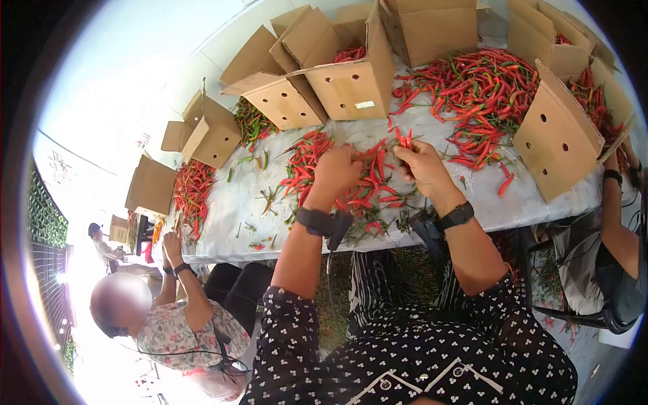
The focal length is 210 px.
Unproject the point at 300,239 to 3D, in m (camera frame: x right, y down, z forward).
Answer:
(-0.063, 0.037, 0.305)

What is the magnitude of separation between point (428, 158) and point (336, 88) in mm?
250

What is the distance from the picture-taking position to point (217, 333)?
1.959 feet

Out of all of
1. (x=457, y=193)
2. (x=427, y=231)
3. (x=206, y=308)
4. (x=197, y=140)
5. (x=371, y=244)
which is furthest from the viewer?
(x=206, y=308)

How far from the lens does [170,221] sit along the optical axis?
728 millimetres

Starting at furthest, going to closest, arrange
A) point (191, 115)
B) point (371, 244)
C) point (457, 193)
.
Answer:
point (191, 115), point (371, 244), point (457, 193)

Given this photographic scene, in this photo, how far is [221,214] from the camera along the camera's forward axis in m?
0.564

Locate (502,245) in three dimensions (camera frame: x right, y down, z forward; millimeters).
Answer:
(730, 140, 730)

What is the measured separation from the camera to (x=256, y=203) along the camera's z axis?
0.516 meters

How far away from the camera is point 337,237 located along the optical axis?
35.4 cm

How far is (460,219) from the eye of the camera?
11.02 inches

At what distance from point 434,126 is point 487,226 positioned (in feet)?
0.809

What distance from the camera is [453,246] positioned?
29.4 cm

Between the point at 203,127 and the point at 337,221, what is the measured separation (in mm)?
489

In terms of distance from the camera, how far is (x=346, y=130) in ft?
1.579

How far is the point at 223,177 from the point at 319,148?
382 millimetres

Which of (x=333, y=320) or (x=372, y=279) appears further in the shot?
(x=333, y=320)

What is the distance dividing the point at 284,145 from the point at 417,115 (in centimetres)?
36.1

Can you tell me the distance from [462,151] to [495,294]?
10.94 inches

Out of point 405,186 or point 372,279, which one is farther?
point 372,279

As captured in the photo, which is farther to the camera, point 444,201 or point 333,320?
point 333,320

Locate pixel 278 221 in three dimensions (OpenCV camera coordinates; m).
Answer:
(-0.149, 0.016, 0.470)

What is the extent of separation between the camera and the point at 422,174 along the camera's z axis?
0.968 feet
